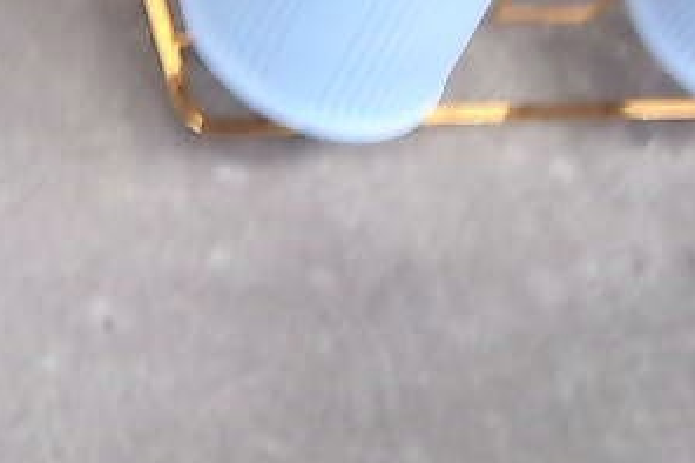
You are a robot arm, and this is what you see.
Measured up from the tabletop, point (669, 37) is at 5 cm.
